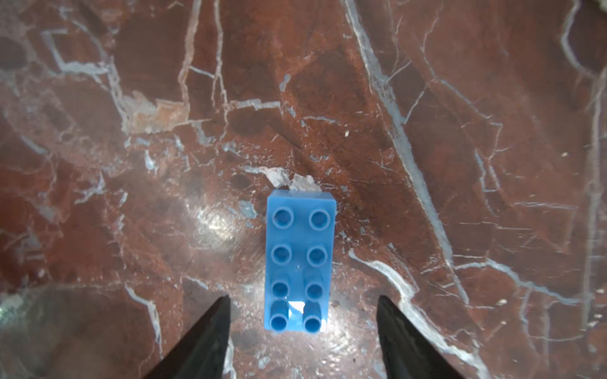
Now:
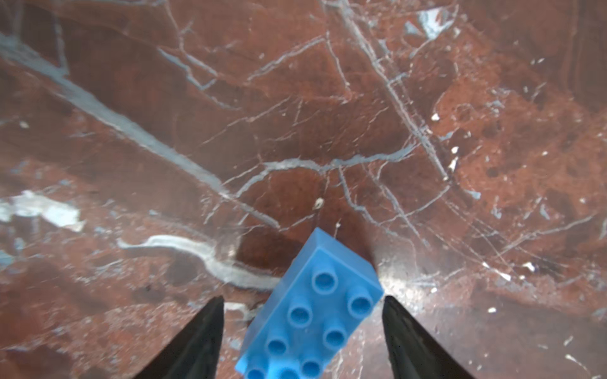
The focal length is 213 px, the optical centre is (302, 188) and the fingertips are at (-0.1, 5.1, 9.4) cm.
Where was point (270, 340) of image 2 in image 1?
out of view
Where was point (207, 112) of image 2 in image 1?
[475, 206]
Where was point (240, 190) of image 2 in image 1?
[460, 266]
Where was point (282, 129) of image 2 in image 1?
[513, 244]
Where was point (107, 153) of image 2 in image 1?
[390, 188]
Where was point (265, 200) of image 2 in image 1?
[470, 281]
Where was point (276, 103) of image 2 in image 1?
[520, 227]
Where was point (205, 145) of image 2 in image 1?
[459, 225]
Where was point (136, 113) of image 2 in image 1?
[430, 177]
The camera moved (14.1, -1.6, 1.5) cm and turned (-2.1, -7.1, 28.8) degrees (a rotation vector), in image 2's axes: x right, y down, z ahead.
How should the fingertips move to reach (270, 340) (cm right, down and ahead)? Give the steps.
Same point in image 1: out of view, so can't triangulate
Depth by eye ≈ 8.1 cm
Right of the camera ≈ -1.2 cm
Down from the camera ≈ 5.4 cm
From the fingertips = (right, down, depth) − fingertips = (-1.2, 5.4, 8.1) − (-0.1, 5.1, 9.4) = (-1.1, 0.3, -1.3) cm
Between the fingers? yes
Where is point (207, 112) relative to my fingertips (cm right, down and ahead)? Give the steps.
Same point in image 1: (475, 206)
Lens distortion: small
Corrected for the turn = (475, 206) rotated by (2.1, 7.1, -28.8) degrees = (507, 97)
Parallax in x = 507 − 207 = 300 px
Pixels from centre = 507 − 302 = 205 px
Depth = (focal length × move right − pixels from centre × move ahead) ÷ parallax = (213 × 14.1 − 205 × 1.5) ÷ 300 = (3003.3 − 307.5) ÷ 300 = 2695.8 ÷ 300 = 9.0 cm
Right of the camera ≈ -4.0 cm
Down from the camera ≈ -3.0 cm
From the fingertips = (right, down, depth) − fingertips = (-4.0, -3.0, 9.0) − (-0.1, 5.1, 9.4) = (-3.9, -8.1, -0.4) cm
Between the fingers? no
